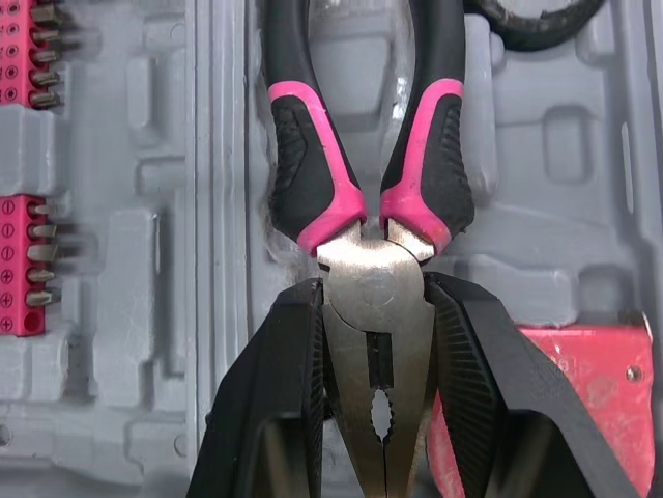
Say which is nearer to the lens: the surface at (208, 83) or the pliers at (372, 296). Answer in a sentence.
=> The pliers at (372, 296) is closest.
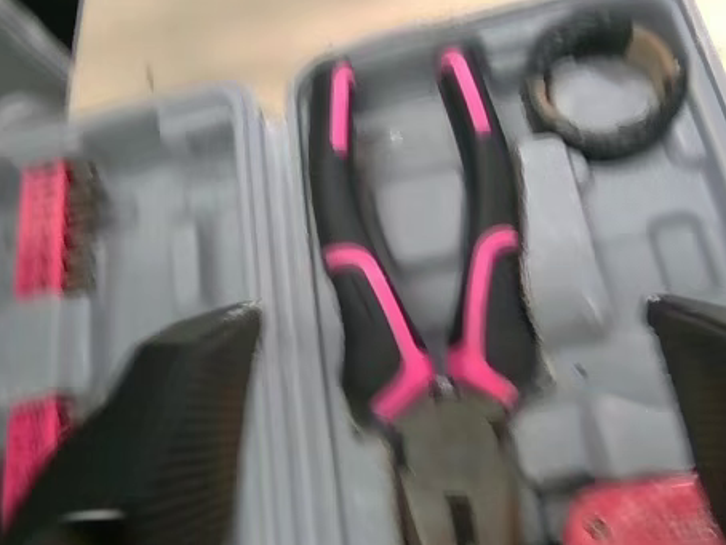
Say which is nearer to the lens: the surface at (518, 323) or the surface at (437, 66). Answer in a sentence.
=> The surface at (518, 323) is closest.
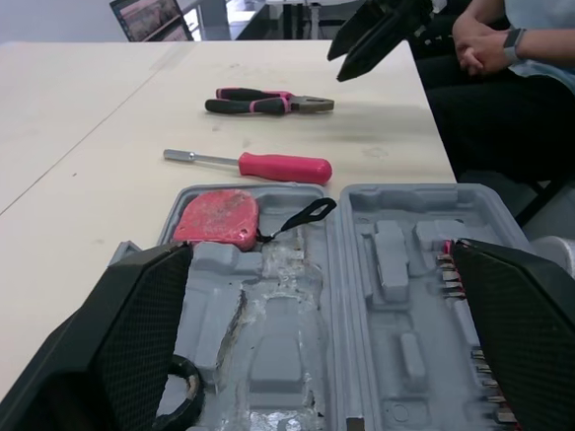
Say which is nearer to the lens: the surface at (535, 110) or the surface at (537, 389). Answer in a sentence.
=> The surface at (537, 389) is closest.
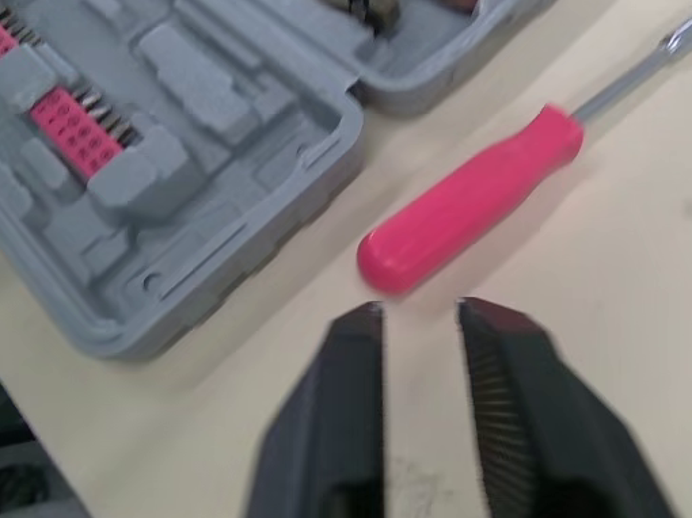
Say which is nearer to the lens: the surface at (168, 80) or the pink screwdriver at (468, 205). Answer in a sentence.
=> The pink screwdriver at (468, 205) is closest.
